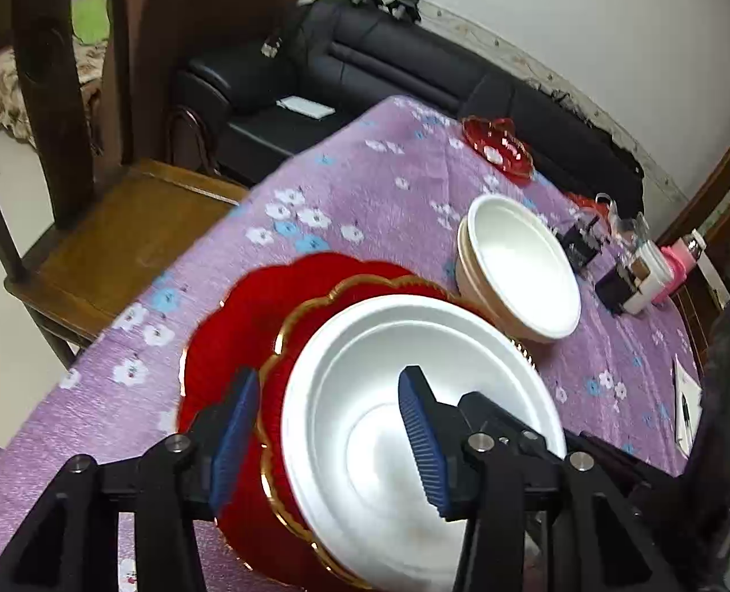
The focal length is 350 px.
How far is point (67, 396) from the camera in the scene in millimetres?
138

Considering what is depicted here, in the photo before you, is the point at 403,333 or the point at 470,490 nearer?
the point at 470,490

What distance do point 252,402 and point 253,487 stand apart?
47 millimetres

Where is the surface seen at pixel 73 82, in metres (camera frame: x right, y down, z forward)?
(-0.459, -0.345, 0.336)

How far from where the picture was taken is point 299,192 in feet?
1.014

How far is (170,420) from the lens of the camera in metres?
0.158

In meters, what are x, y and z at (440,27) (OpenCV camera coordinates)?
(0.389, -1.239, 1.261)

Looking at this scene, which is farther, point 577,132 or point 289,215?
point 577,132

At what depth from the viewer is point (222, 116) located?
999 millimetres

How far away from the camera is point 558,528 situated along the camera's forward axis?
6.0 centimetres

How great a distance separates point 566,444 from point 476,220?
0.219m

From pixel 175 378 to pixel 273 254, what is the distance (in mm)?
120

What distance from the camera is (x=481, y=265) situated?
26.3cm

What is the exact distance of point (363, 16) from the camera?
3.759 ft

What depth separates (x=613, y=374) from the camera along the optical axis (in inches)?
14.23

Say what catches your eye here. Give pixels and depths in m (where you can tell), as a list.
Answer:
- small red dish (497,149): 0.629 m
- pink bottle (677,263)
- white bowl (520,269): 0.352 m
- wooden chair (62,172): 0.401 m
- white foam plate (388,446)

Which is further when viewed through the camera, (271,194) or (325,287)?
(271,194)

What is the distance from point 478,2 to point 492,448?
1.796 metres
